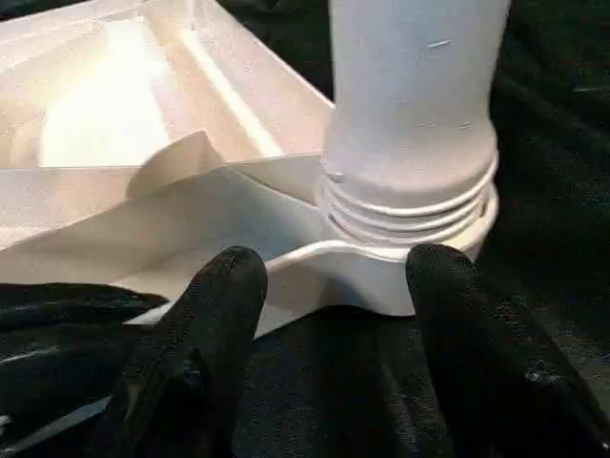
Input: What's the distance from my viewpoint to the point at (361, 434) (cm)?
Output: It's about 11.3 cm away.
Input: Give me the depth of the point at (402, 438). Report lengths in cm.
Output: Looks like 11.0 cm.
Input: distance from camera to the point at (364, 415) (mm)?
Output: I'd say 116 mm.
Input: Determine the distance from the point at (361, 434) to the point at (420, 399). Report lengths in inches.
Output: Roughly 0.9 in.
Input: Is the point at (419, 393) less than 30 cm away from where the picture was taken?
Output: Yes
